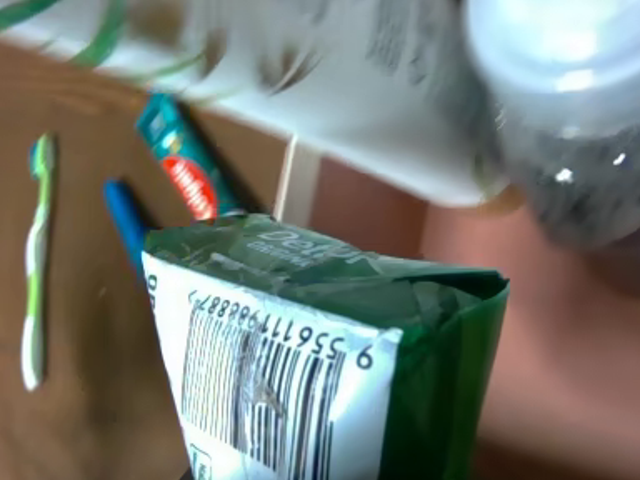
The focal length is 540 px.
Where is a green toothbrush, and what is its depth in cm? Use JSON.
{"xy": [34, 260], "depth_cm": 39.6}
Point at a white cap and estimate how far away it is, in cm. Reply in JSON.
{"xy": [617, 102], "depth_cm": 8.8}
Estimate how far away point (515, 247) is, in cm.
20.7
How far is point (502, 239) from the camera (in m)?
0.211
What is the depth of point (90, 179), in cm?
37.2
